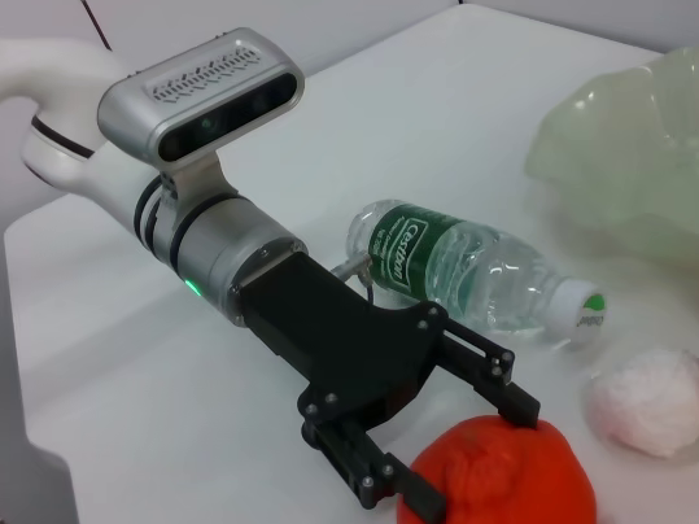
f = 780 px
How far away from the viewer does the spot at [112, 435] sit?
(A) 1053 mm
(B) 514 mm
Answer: B
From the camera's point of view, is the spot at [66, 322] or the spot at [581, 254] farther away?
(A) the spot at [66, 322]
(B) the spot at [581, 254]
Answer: A
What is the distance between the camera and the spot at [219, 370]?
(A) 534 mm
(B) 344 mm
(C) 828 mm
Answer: A
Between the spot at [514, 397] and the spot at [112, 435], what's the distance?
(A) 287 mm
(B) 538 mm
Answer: A
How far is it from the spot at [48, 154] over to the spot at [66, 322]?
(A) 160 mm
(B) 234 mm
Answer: B
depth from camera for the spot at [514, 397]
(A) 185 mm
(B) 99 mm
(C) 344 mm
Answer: C
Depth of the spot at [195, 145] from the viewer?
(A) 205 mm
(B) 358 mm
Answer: B
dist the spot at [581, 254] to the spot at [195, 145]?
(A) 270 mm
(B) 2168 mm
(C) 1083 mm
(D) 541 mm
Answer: A
